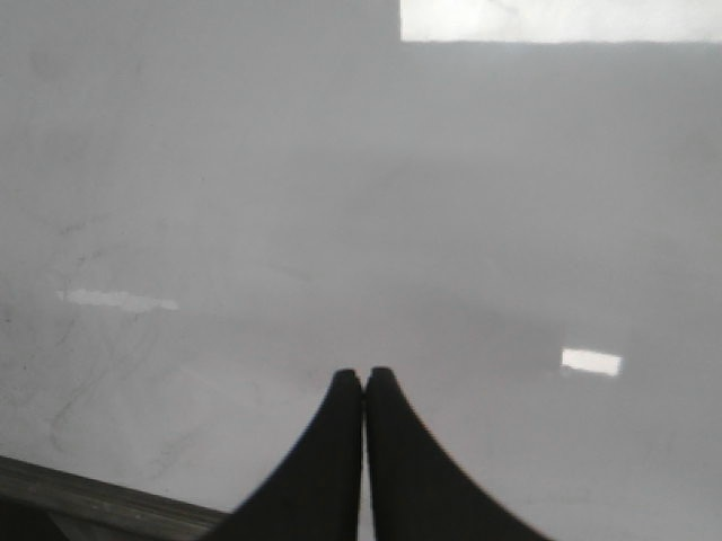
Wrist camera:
Say whether the spot at (182,434) is located less than 15 inches from the camera that shot this.
Answer:
yes
How far back from the lens is the rail at (91,496) in inches?
Answer:
11.3 inches
does the spot at (355,46) sit further than 6 inches away from the lens
Answer:
yes
